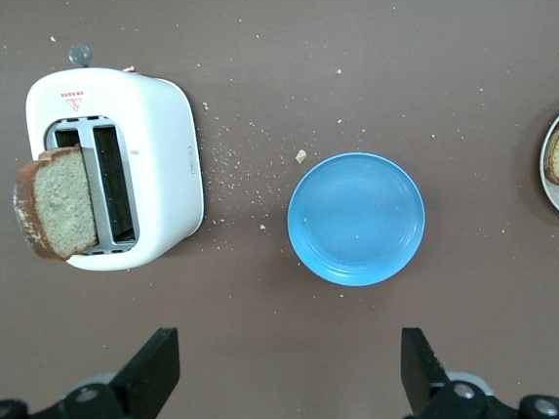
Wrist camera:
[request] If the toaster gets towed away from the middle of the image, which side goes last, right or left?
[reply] Right
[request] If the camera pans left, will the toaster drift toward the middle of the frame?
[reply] Yes
